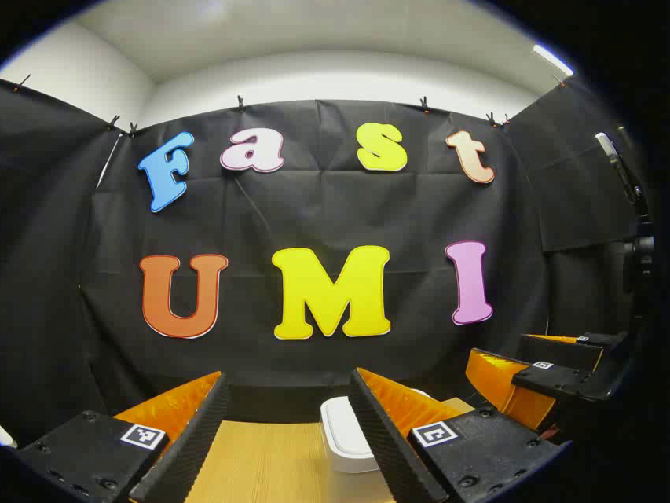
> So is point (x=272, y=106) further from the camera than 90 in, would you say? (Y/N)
N.
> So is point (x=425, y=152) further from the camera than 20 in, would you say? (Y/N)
Y.
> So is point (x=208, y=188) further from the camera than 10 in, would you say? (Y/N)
Y.
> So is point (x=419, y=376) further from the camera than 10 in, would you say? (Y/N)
Y.
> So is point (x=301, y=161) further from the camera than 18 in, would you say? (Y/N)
Y.
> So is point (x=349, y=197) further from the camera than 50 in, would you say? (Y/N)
N.
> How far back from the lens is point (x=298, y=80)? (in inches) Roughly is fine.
39 in.
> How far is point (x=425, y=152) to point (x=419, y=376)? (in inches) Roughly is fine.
38 in.
